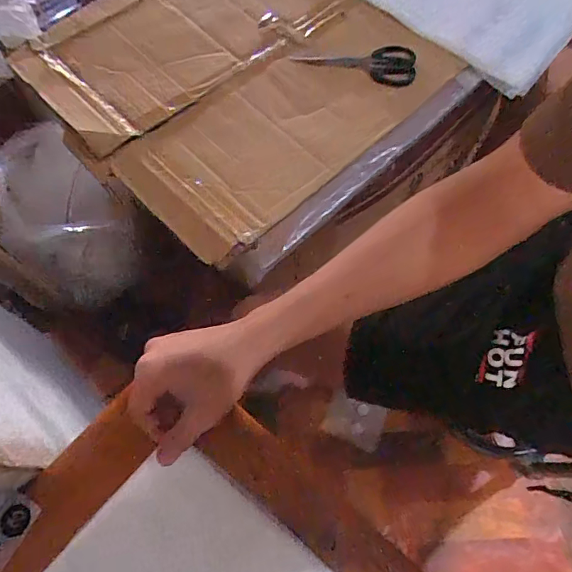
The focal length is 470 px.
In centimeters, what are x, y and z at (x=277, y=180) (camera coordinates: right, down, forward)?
(-1.1, -13.8, 61.2)

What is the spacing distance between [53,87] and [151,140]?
0.153 meters

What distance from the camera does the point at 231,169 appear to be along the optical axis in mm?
621

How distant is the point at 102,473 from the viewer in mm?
401

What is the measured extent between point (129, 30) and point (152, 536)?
670 millimetres

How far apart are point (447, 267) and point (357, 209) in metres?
0.307

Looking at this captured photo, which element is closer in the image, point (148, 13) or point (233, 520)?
point (233, 520)

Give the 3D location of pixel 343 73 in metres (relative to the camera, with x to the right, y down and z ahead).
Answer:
(0.084, -0.311, 0.682)

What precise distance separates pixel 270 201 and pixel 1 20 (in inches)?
28.75

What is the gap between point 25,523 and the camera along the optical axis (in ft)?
1.274

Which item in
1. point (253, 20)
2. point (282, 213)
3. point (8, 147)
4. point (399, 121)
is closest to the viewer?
point (282, 213)

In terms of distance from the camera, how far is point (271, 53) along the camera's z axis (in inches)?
27.01

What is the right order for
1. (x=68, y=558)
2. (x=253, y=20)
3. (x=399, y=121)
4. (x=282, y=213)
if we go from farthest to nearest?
(x=253, y=20)
(x=399, y=121)
(x=282, y=213)
(x=68, y=558)

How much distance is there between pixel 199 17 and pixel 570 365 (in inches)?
27.00

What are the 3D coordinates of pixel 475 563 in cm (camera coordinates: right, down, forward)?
(36.5, 53.4, 89.6)

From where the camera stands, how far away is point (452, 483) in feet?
3.159

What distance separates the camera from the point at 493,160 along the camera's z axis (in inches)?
15.21

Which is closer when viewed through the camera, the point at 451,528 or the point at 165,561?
the point at 165,561

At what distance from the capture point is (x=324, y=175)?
61.0 cm

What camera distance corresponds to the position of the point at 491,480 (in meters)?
0.964

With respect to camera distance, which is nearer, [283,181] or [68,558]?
[68,558]

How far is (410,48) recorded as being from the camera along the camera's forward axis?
2.271 feet

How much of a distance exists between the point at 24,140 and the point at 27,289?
283 millimetres
